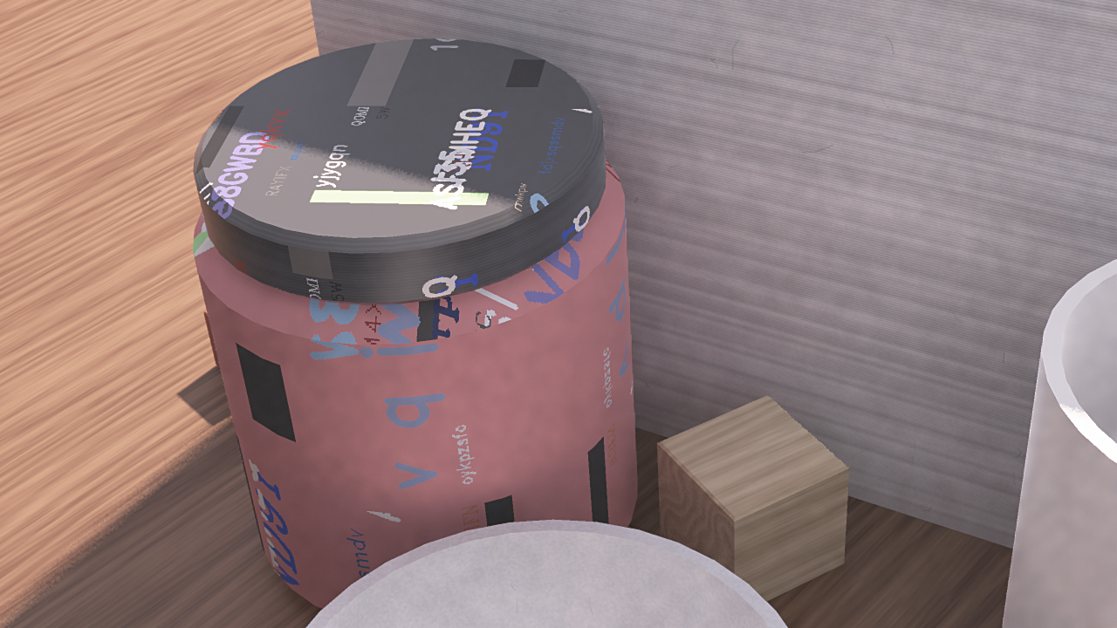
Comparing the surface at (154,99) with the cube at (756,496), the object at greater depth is the surface at (154,99).
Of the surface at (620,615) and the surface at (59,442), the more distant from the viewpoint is the surface at (59,442).
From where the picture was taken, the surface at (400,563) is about 31.6 cm away.
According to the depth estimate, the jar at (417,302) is 30.5 cm from the camera.
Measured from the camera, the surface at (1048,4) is 29.2 cm away.
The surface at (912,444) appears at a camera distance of 36.4 cm.
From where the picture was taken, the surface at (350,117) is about 33.2 cm away.
